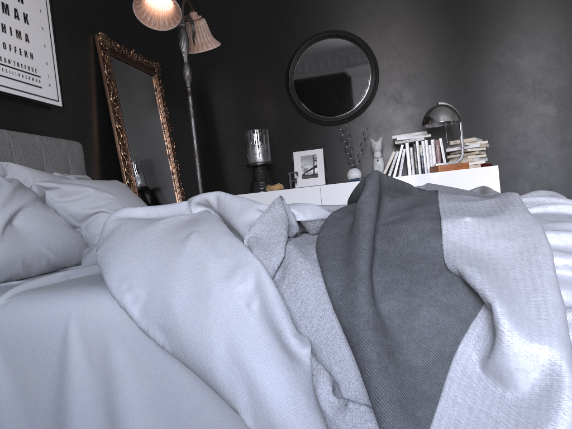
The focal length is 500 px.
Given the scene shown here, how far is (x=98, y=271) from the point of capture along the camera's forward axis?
173 centimetres

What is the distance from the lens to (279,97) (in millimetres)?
5040

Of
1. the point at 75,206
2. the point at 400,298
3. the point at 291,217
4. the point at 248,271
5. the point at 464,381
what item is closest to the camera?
the point at 464,381

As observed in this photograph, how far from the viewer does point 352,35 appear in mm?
4806

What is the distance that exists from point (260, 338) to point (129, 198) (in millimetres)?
1738

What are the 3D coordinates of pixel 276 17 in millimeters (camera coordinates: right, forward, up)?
(-93, 4993, 2091)

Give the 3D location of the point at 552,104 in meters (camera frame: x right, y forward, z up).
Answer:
(2.43, 4.52, 1.10)

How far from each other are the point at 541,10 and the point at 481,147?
141 cm

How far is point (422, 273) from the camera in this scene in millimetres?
1041

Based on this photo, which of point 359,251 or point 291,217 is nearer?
point 359,251

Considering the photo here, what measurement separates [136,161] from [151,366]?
117 inches

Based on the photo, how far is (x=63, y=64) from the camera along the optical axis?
3.34 metres

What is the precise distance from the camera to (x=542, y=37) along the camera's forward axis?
450 cm

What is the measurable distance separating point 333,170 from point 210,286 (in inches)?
154

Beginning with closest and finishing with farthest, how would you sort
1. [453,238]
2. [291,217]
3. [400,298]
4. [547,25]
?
[400,298] → [453,238] → [291,217] → [547,25]

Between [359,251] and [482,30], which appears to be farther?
[482,30]

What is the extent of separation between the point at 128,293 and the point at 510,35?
454 cm

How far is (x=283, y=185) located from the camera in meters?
5.09

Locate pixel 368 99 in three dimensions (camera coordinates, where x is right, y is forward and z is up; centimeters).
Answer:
(80, 480, 121)

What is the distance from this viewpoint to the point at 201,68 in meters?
5.19

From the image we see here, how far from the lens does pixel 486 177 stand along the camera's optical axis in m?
4.06

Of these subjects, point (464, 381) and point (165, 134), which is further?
point (165, 134)

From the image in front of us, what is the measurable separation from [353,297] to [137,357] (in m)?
0.60
